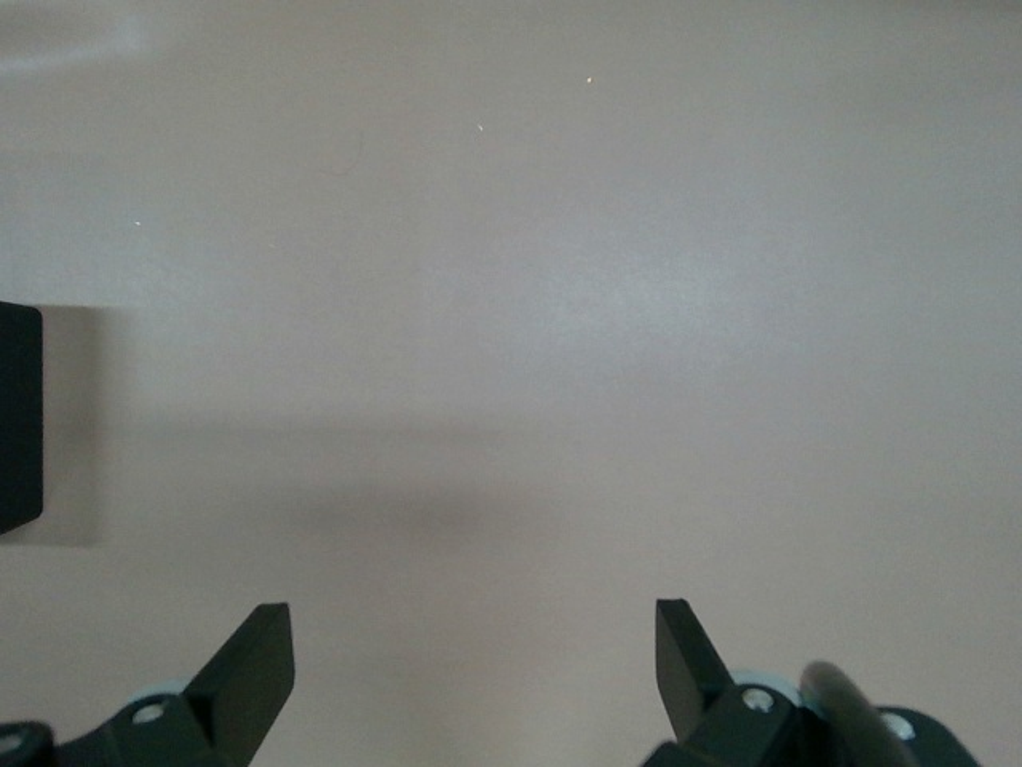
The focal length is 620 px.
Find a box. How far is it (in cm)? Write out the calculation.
Position in the image: (16, 414)
Endpoints: (22, 306), (22, 526)
Apparent span = 526 - 306 = 220 px
True span ≈ 22.3 cm
Distance = focal length × true span / apparent span = 620 × 22.3 / 220 = 62.8 cm
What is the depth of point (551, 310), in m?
0.611
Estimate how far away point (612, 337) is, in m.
0.611
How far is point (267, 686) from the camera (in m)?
0.137
